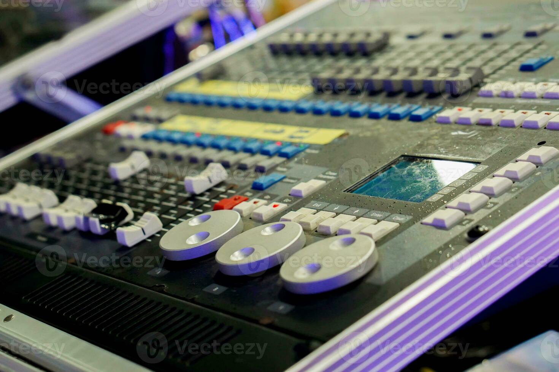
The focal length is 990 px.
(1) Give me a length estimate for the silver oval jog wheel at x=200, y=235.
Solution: 6.2 centimetres
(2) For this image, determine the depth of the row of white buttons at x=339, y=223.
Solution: 68.3 centimetres
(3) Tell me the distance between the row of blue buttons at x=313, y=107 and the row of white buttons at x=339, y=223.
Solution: 25.6 centimetres
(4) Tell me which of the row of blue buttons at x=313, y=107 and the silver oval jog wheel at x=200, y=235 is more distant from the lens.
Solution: the row of blue buttons
